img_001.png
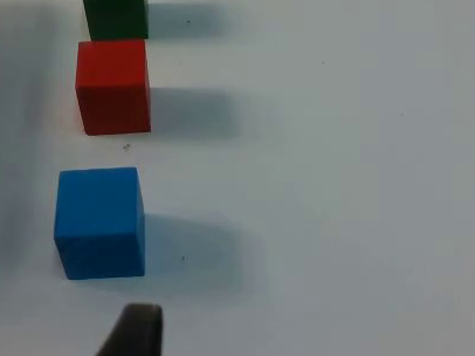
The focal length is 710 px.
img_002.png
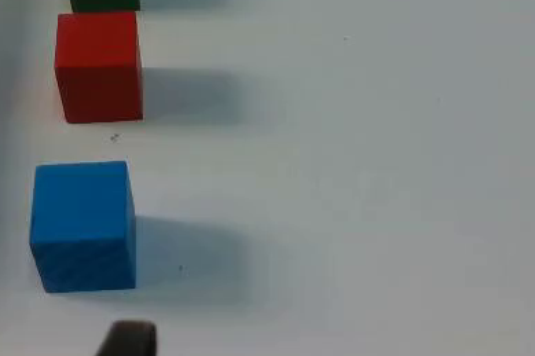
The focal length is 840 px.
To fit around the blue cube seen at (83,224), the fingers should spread 0.050 m.
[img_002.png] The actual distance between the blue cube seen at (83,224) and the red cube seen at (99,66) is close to 0.116 m.
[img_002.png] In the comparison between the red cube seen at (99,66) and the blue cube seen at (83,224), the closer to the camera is the blue cube.
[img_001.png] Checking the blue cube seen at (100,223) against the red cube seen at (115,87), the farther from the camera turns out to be the red cube.
